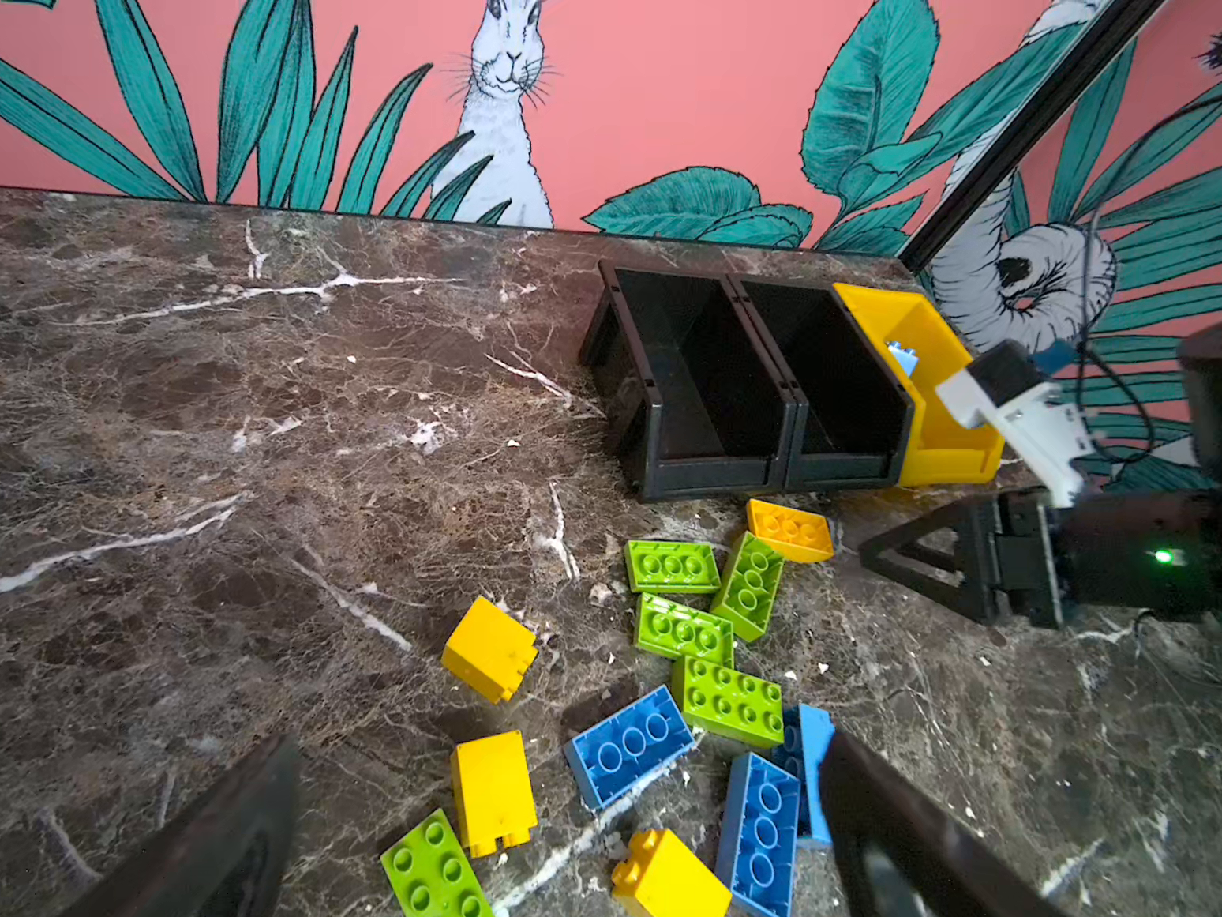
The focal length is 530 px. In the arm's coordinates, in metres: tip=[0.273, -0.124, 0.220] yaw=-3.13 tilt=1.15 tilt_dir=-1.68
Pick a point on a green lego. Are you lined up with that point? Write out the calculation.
Green lego: at (435, 883)
Where the gripper would land, going straight down: (432, 854)
Offset right in the image ≈ 0.002 m
Offset up in the image ≈ -0.010 m
Image right, in the arm's axes = (cos(yaw), sin(yaw)) = (cos(-3.13), sin(-3.13)) = (-1.000, -0.012)
Image up, in the arm's axes = (-sin(yaw), cos(yaw)) = (0.012, -1.000)
Move = offset right × image right + offset up × image up = 0.002 × (-1.000, -0.012) + (-0.010) × (0.012, -1.000) = (-0.002, 0.010) m
Goal = tip + move = (0.273, -0.124) + (-0.002, 0.010) = (0.271, -0.114) m
Length of the move = √((-0.002)² + 0.010²) = 0.010 m
Lined up (within 0.02 m)? 0.010 < 0.02, so yes
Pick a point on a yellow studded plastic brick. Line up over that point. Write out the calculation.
Yellow studded plastic brick: at (492, 784)
Where the gripper would land, going straight down: (432, 854)
Offset right in the image ≈ 0.022 m
Offset up in the image ≈ 0.024 m
Image right, in the arm's axes = (cos(yaw), sin(yaw)) = (cos(-3.13), sin(-3.13)) = (-1.000, -0.012)
Image up, in the arm's axes = (-sin(yaw), cos(yaw)) = (0.012, -1.000)
Move = offset right × image right + offset up × image up = 0.022 × (-1.000, -0.012) + 0.024 × (0.012, -1.000) = (-0.022, -0.024) m
Goal = tip + move = (0.273, -0.124) + (-0.022, -0.024) = (0.251, -0.148) m
Length of the move = √((-0.022)² + (-0.024)²) = 0.033 m
Lined up before the move (within 0.02 m)? 0.033 ≥ 0.02, so no
